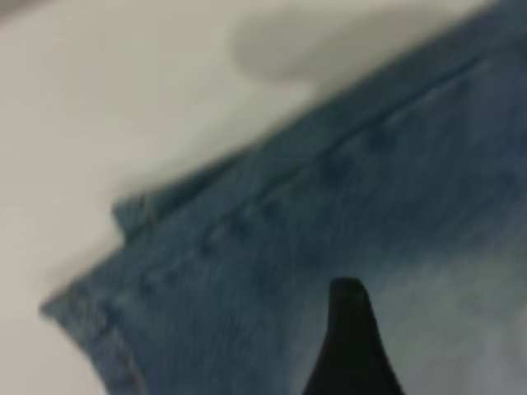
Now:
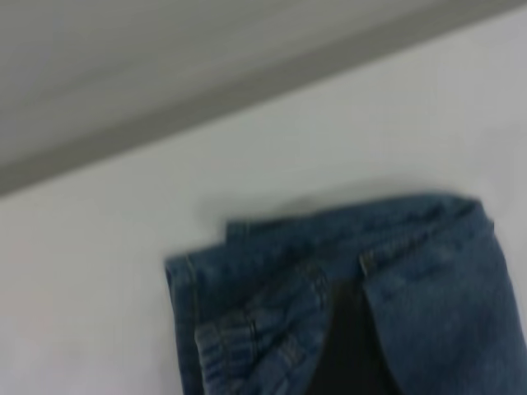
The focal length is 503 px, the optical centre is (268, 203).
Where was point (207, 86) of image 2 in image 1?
out of view
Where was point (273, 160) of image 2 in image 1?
[264, 12]
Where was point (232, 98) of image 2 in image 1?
out of view
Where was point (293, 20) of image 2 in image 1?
out of view
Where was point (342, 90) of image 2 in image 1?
out of view
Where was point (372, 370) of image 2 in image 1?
on the gripper
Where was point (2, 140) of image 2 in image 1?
out of view
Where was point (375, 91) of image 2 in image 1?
out of view
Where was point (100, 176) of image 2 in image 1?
out of view
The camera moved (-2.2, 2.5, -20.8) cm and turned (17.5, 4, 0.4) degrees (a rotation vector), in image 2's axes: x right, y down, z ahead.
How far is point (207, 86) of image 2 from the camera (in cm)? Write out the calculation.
In image 1: out of view, so can't triangulate
Depth ≈ 47.1 cm
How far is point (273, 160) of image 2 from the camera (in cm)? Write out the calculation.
In image 1: (264, 12)
Lens distortion: small
Corrected for the turn = (264, 12) rotated by (-17.5, -4, -0.4) degrees = (229, 174)
Shift in x = 229 - 273 = -44 px
Pixels from centre = 229 - 268 = -39 px
Depth = (focal length × move right - pixels from centre × move ahead) / shift = (503 × (-2.2) - (-39) × (-20.8)) / (-44) = (-1106.6 - 811.2) / (-44) = -1917.8 / (-44) = 43.6 cm
